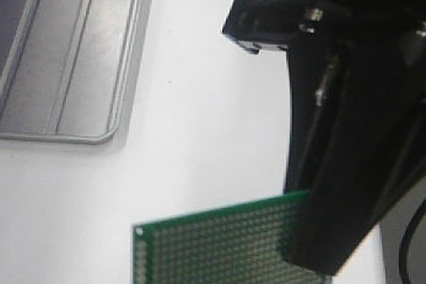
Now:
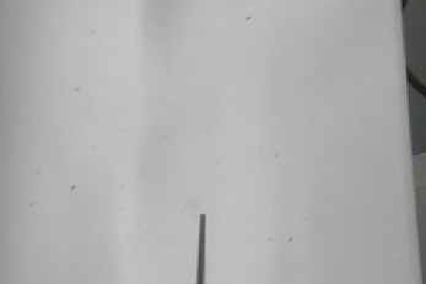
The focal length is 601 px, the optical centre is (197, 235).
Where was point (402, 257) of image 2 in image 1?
out of view
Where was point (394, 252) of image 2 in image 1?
out of view
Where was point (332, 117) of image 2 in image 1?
out of view
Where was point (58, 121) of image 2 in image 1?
out of view
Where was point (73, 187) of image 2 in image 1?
out of view
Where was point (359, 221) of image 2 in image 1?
out of view
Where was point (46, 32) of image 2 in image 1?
out of view
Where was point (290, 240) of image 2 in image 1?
out of view
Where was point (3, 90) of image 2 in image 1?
out of view
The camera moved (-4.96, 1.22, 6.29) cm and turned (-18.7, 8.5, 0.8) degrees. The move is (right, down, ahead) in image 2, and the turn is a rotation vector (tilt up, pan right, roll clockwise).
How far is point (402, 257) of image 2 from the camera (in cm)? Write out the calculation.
In image 1: out of view, so can't triangulate
Depth ≈ 28.8 cm
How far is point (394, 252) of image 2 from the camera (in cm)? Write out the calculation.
In image 1: out of view, so can't triangulate
Depth ≈ 28.8 cm
